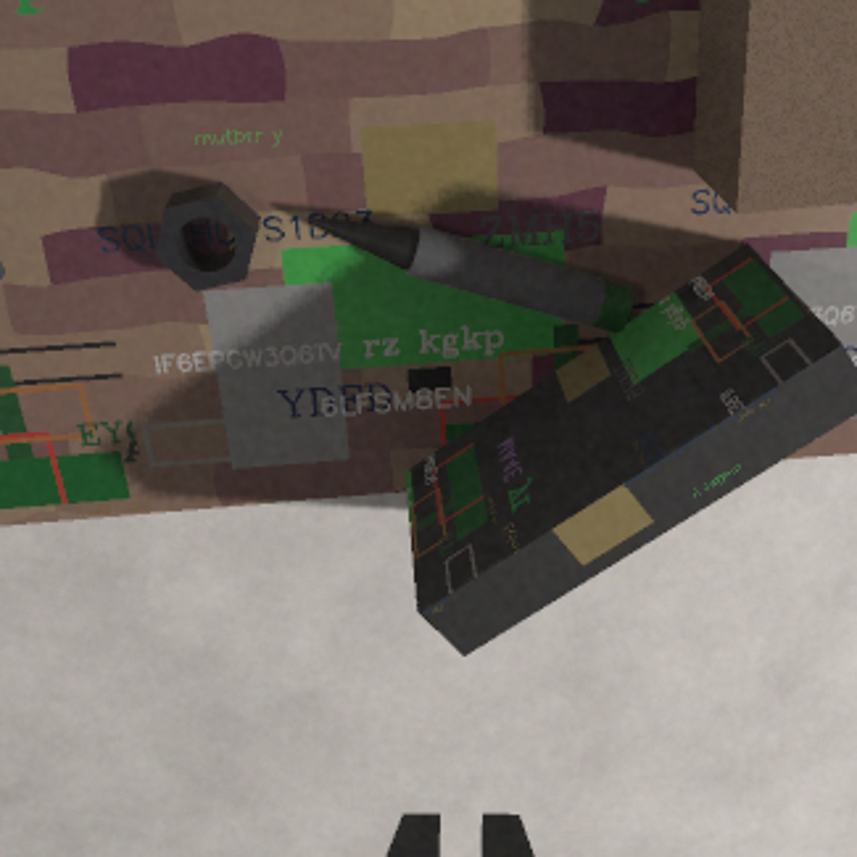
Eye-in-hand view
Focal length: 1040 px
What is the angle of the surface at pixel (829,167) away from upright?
90°

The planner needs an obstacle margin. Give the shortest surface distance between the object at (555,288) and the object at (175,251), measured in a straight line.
0.017 metres

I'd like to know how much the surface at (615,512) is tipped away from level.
0°

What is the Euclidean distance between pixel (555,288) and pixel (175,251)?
0.137 metres

